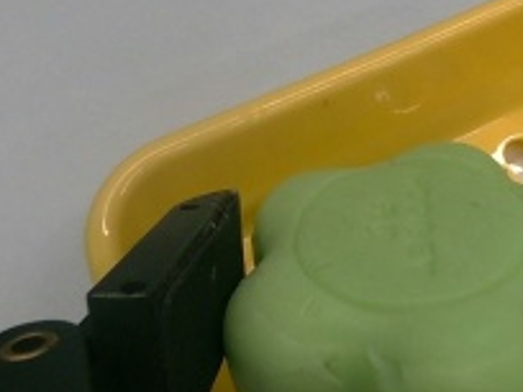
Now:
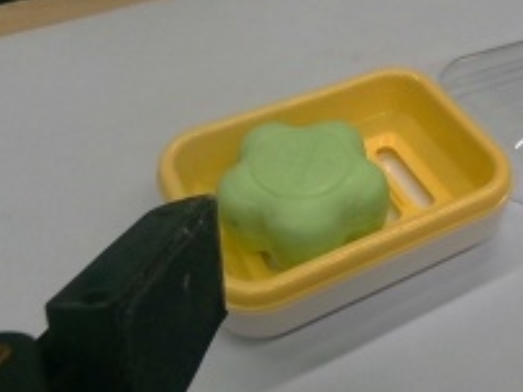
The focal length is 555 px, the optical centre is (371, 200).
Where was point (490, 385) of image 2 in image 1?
out of view
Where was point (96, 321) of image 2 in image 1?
on the gripper
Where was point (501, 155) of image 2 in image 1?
out of view
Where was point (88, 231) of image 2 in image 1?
out of view
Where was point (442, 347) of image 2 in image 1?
out of view
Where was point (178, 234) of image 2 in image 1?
on the gripper
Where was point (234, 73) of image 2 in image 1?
out of view
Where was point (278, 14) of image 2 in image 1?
out of view
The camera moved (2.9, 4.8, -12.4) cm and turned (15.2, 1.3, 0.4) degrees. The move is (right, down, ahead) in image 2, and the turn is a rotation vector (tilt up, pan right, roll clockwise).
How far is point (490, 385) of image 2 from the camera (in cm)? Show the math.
Match in image 1: out of view, so can't triangulate
Estimated depth ≈ 20.2 cm
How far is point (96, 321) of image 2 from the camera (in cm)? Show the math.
Match in image 1: it moves with the camera, so can't triangulate
Estimated depth ≈ 6.2 cm
